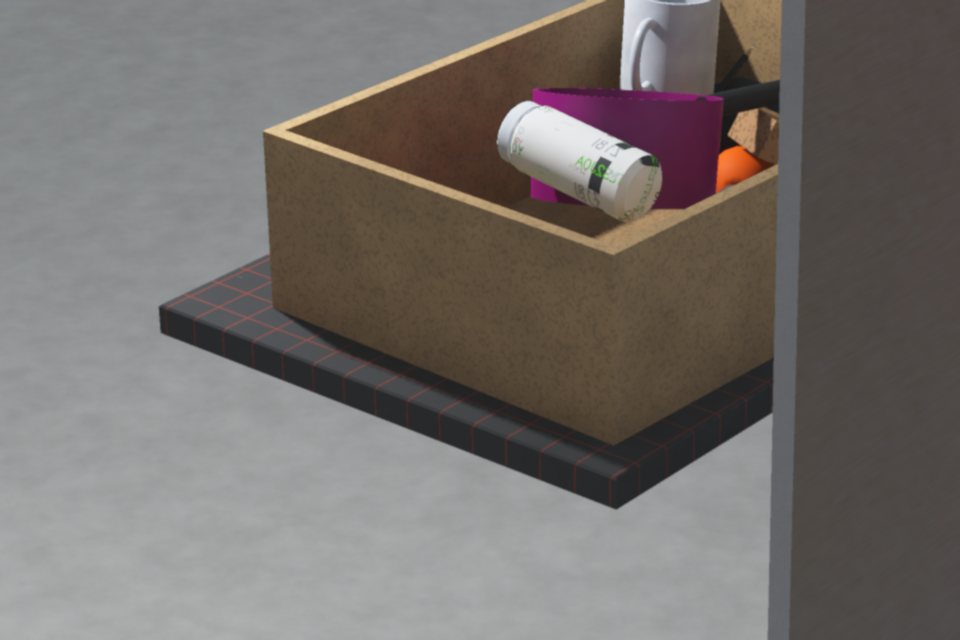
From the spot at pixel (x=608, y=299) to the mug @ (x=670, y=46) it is 1.6 feet.
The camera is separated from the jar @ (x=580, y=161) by 8.5 feet.
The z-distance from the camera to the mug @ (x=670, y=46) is 9.4 feet.
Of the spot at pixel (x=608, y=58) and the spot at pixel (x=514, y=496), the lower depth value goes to the spot at pixel (x=608, y=58).
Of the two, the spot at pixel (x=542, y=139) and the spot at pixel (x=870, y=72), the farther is the spot at pixel (x=542, y=139).
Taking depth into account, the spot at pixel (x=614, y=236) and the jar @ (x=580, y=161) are 0.9 feet apart.
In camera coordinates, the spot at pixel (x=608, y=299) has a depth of 8.0 feet.
